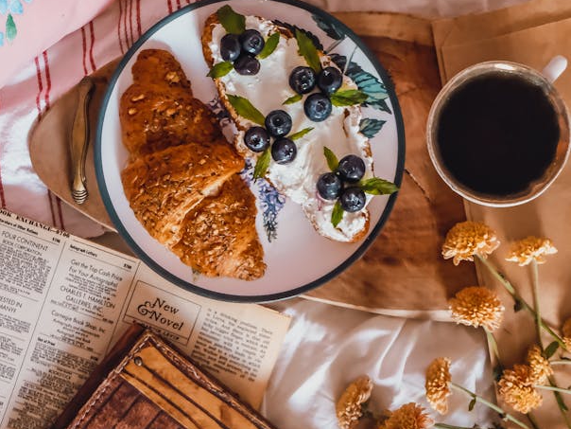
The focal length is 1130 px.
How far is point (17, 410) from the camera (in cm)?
75.9
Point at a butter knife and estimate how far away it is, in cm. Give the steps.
Location: (81, 140)
Edge pixels: (77, 203), (87, 75)
Size in the image = √((87 - 77)² + (203 - 75)²) = 128 px
Physical size ≈ 8.2 cm
Distance = focal length × physical size / size in the image = 1130 × 8.2 / 128 = 72.4 cm
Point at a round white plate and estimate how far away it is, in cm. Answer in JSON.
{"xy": [274, 212], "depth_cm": 72.3}
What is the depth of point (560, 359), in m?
0.711
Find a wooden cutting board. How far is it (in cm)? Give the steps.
Location: (411, 213)
Edge pixels: (35, 124), (462, 206)
Size in the image = √((462 - 35)² + (206 - 124)²) = 435 px
Physical size ≈ 28.1 cm
Distance = focal length × physical size / size in the image = 1130 × 28.1 / 435 = 73.0 cm
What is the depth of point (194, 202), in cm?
68.9
